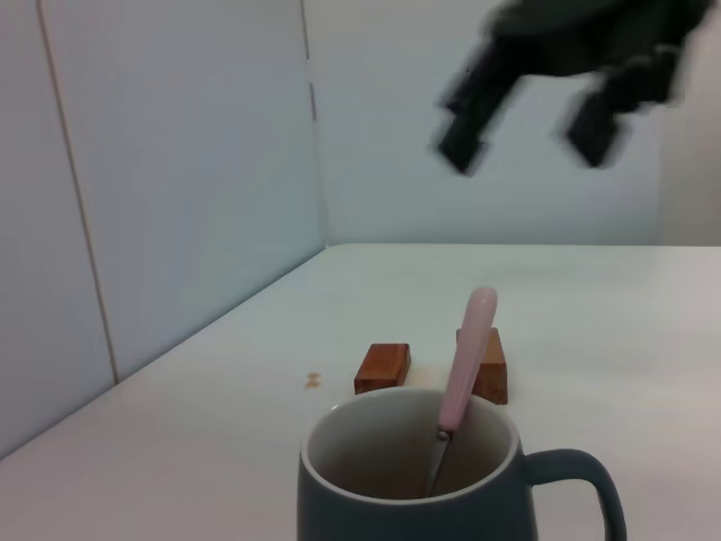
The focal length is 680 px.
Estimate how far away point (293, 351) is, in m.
0.598
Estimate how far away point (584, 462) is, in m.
0.249
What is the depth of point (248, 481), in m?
0.416
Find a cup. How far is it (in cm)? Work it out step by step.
Position in the image: (366, 453)
Opposite edges: (300, 464), (599, 464)
Size in pixels = 599 - 300 = 299 px
Actual size ≈ 10.9 cm
Distance = focal length × actual size / size in pixels = 680 × 10.9 / 299 = 24.8 cm
